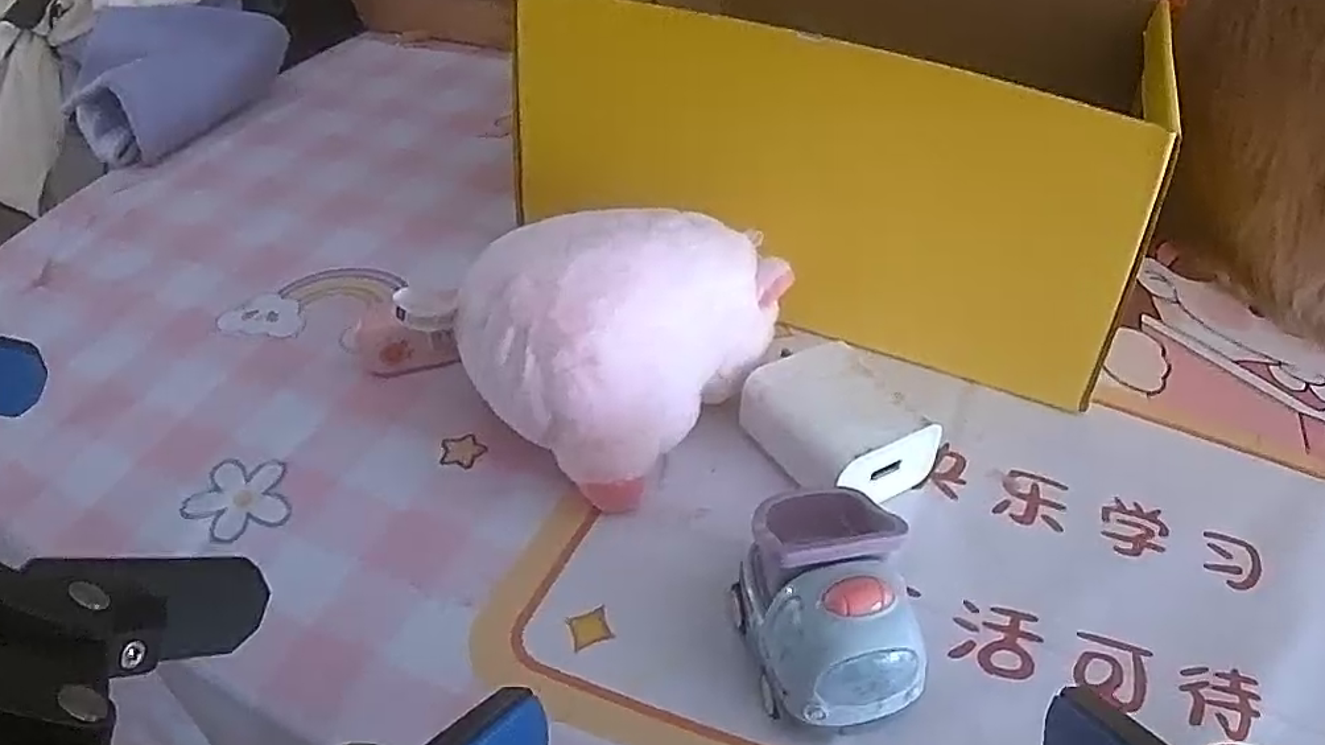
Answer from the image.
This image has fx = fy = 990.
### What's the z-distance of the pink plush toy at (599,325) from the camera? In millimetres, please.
Looks like 262 mm.

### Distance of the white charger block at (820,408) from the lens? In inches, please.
The depth is 11.9 in.

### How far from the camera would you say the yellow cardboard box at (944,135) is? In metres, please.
Maybe 0.302 m.

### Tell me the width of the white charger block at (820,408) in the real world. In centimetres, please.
I'd estimate 6.0 cm.

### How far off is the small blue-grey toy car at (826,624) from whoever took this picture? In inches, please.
I'd say 9.0 in.

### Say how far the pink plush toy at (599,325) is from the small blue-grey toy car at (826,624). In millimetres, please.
Best guess: 102 mm.

